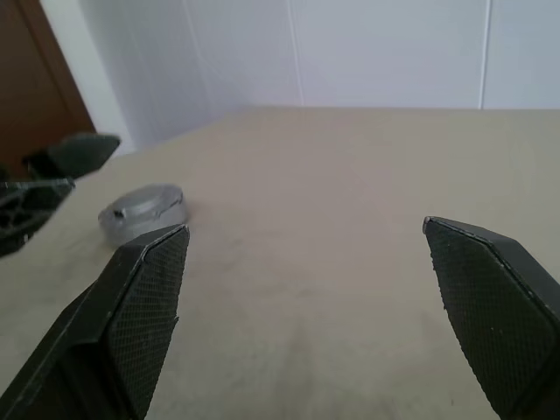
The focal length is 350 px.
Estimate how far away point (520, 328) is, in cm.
6.4
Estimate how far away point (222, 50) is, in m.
0.86
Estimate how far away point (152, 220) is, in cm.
35.2
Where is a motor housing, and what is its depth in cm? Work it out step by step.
Pixel: (141, 212)
Opposite edges: (101, 227), (184, 197)
Size in pixels = √((184 − 101)² + (227 − 197)²) = 88 px
Actual size ≈ 8.9 cm
Distance = focal length × actual size ÷ size in pixels = 350 × 8.9 ÷ 88 = 35.4 cm
